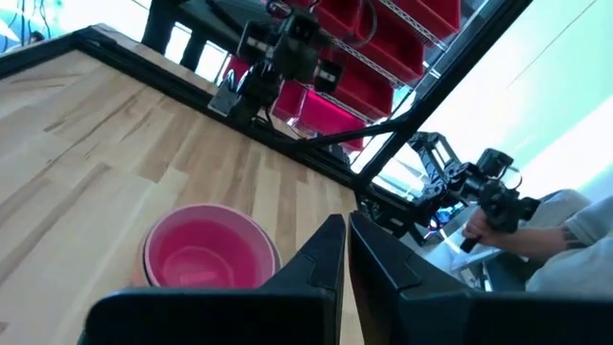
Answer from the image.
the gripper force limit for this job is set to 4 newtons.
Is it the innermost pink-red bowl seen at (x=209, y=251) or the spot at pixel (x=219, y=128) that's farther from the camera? spot at pixel (x=219, y=128)
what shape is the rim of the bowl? it's round.
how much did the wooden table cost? i can't tell the price of the table from a photo.
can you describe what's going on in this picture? a black gripper points out over a wooden tabletop with a pinkish bowl on it. behind the table there's a dark frame with robot arms, plus red bins on a wire rack. over on the right, someone's hand is holding part of the equipment.
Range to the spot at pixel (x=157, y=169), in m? 0.53
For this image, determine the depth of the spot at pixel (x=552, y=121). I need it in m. 2.77
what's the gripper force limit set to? it's set to 4 newtons.
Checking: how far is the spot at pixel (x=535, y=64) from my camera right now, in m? 2.62
